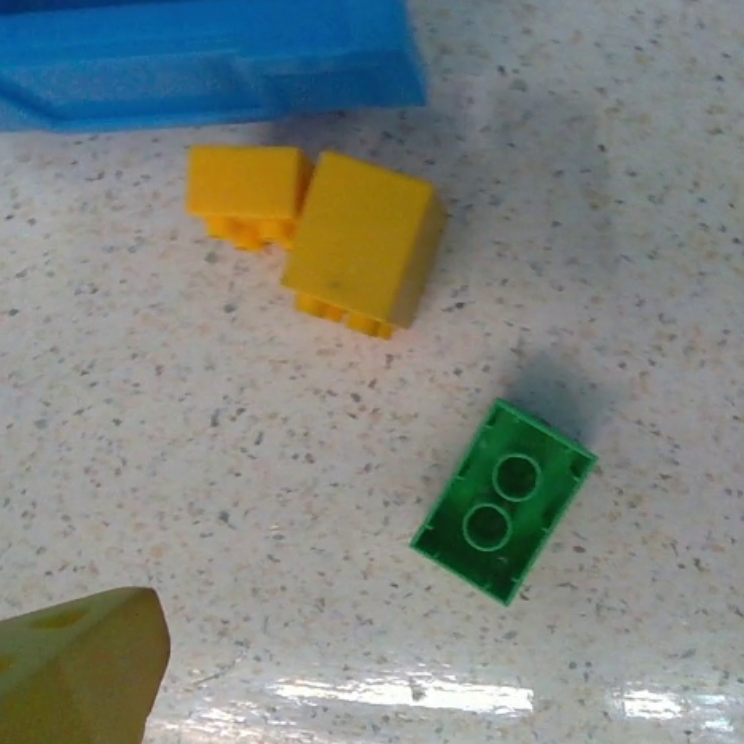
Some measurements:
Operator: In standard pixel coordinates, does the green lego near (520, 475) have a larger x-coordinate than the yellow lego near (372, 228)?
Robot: yes
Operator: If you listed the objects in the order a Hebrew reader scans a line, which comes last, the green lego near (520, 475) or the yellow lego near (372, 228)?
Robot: the yellow lego
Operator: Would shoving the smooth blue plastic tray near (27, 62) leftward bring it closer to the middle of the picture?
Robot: no
